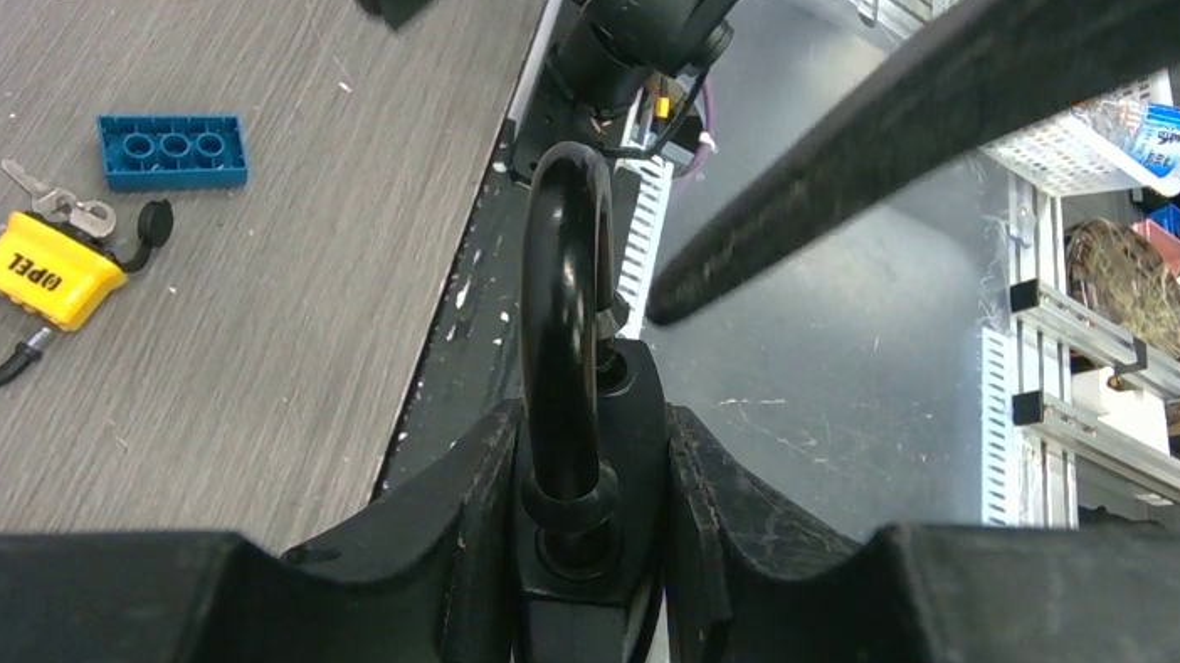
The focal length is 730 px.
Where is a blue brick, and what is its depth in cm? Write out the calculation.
Pixel: (162, 152)
Edge pixels: (173, 116), (173, 189)
Span in pixels = 189 - 116 = 73 px
Physical span ≈ 3.8 cm
Depth = focal length × physical span / span in pixels = 730 × 3.8 / 73 = 38.0 cm
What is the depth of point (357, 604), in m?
0.047
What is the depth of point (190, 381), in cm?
35.7
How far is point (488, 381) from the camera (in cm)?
42.7
